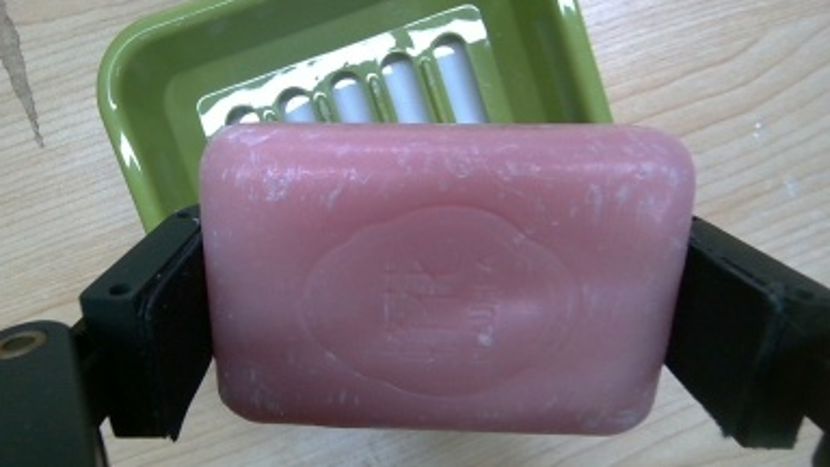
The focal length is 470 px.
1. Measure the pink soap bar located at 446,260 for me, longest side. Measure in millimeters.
Somewhere around 66 mm.
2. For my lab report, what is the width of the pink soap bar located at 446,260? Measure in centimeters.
It's about 4.5 cm across.
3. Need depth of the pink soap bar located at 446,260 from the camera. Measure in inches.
That's 2.5 in.
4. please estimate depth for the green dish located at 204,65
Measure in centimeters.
That's 14.1 cm.
